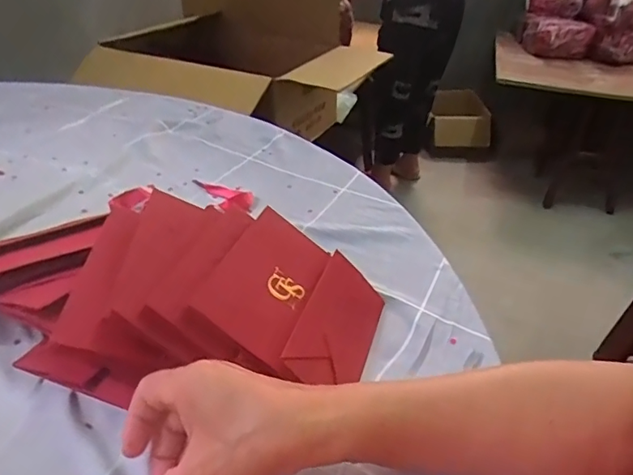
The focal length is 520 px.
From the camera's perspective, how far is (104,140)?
798 mm

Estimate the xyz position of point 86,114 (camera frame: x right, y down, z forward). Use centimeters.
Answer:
(-38.2, -20.5, 90.0)

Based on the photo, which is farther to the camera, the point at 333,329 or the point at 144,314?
the point at 333,329

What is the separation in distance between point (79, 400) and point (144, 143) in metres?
0.45

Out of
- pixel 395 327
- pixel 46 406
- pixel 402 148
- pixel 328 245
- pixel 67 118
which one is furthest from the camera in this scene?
pixel 402 148

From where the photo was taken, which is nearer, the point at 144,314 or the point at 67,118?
the point at 144,314

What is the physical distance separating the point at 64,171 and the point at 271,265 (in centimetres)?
43.1

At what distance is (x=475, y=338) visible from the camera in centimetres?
44.8

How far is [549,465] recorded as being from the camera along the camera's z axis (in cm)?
30.9

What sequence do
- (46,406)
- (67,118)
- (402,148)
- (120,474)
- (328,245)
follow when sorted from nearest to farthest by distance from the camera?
1. (120,474)
2. (46,406)
3. (328,245)
4. (67,118)
5. (402,148)

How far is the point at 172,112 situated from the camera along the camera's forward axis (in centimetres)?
89.7

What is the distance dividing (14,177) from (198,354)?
1.586 feet

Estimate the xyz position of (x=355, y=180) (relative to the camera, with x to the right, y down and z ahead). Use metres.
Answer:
(0.053, -0.077, 0.705)

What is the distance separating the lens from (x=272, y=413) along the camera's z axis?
0.938 ft

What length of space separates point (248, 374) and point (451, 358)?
0.20 metres

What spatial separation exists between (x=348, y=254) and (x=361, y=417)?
279 millimetres

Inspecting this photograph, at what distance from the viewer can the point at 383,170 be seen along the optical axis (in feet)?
8.87

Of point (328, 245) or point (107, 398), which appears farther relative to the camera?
point (328, 245)

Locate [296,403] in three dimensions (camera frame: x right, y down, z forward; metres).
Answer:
(-0.011, 0.092, 0.290)

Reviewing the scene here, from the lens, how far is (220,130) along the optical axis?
0.86 meters

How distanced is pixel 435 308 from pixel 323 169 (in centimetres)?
31.2

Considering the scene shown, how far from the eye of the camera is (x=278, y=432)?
280 mm

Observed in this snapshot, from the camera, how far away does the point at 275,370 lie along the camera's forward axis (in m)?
0.36
